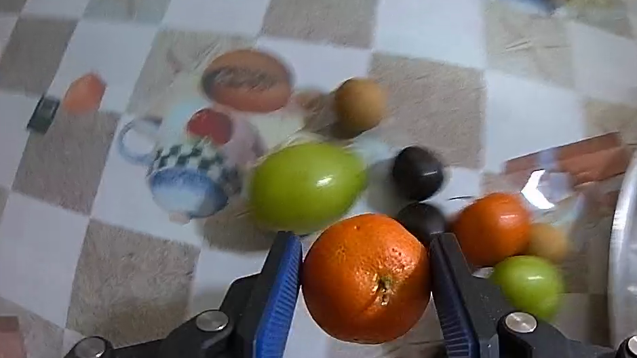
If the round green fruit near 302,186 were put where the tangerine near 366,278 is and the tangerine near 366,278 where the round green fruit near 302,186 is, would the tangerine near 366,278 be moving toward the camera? no
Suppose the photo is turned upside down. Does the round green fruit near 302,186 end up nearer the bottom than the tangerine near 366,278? yes
